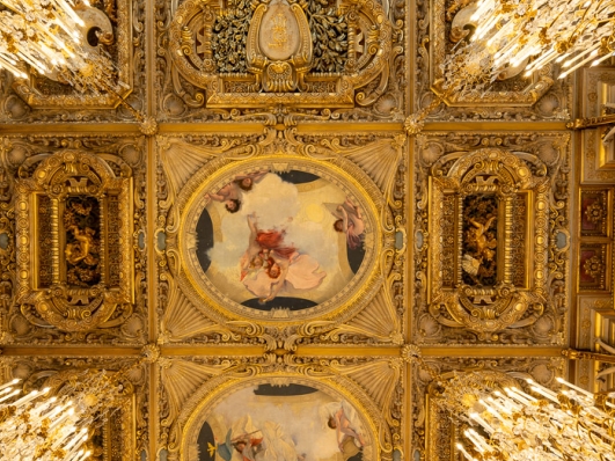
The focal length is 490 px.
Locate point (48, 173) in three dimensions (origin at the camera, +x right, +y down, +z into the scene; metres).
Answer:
(-4.85, -1.07, 8.85)

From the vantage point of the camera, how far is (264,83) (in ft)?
29.8

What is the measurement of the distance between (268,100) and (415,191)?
3.27 m

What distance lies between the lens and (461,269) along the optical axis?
9549 mm

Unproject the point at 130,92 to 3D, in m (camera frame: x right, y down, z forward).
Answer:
(-3.32, -2.59, 8.94)

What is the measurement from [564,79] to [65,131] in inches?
369

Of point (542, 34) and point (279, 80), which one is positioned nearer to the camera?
point (542, 34)

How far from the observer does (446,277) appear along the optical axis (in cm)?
959

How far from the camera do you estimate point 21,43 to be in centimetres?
582

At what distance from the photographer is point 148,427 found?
9.41m

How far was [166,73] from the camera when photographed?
29.8 ft

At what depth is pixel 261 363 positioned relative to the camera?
947cm

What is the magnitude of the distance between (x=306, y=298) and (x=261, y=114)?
3639 millimetres

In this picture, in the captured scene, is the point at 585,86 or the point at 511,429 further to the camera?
the point at 585,86

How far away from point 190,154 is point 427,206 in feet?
15.3

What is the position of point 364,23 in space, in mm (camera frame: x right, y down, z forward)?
(1061, -3896, 9205)

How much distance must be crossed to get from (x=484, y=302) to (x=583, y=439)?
4.09 meters

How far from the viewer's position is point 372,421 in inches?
379

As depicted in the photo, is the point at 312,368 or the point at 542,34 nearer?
the point at 542,34

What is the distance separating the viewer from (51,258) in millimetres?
9250

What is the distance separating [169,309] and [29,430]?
381 centimetres
